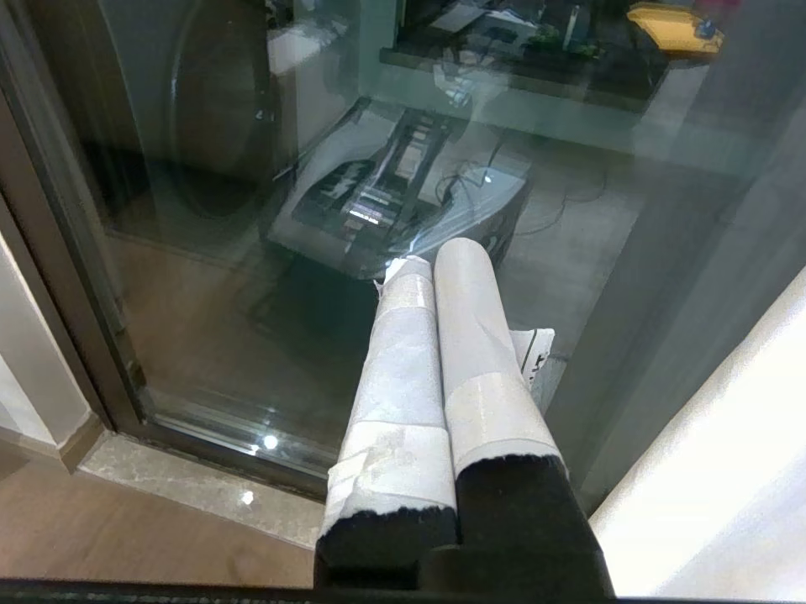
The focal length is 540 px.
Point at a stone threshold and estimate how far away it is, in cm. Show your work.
Pixel: (184, 483)
Edges: (196, 507), (209, 467)
Size in pixels = sqrt((209 - 196)^2 + (507 - 467)^2) = 42 px
Real size: about 7.3 cm
Depth = focal length * real size / size in pixels = 540 * 7.3 / 42 = 93.9 cm
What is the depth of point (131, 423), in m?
1.018
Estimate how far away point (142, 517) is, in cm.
93.7
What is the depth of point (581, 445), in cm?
71.6
